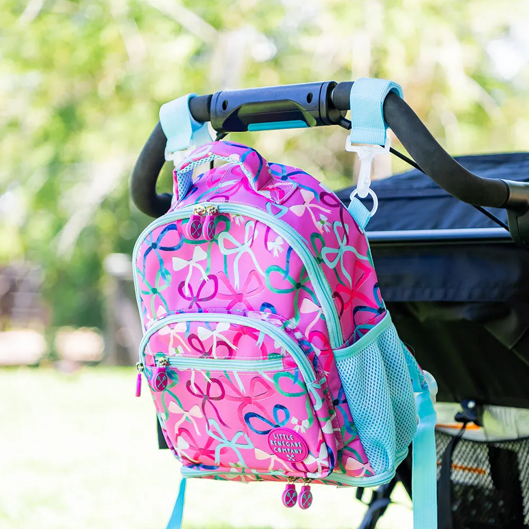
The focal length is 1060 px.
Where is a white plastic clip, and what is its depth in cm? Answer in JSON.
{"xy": [366, 163], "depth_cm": 98.2}
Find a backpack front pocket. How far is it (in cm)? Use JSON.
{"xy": [238, 395], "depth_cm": 98.2}
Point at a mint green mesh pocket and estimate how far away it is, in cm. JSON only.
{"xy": [379, 394], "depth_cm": 96.1}
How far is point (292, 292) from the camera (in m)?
0.953
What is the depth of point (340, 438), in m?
0.975
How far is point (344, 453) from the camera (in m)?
0.983
